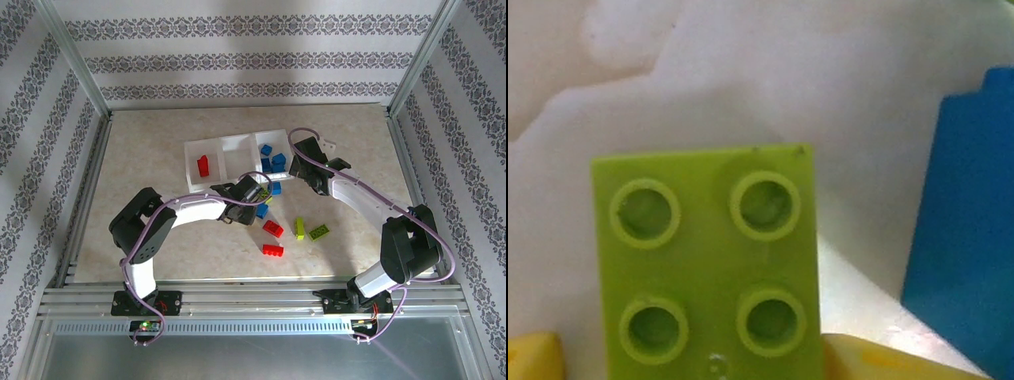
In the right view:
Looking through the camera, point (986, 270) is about 7.6 centimetres away.
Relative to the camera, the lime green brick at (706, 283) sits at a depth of 7.4 centimetres.
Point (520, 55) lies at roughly 8.4 centimetres from the camera.
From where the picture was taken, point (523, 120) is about 8.6 centimetres away.
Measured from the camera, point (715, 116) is 9.1 centimetres away.
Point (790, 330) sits 7.5 centimetres from the camera.
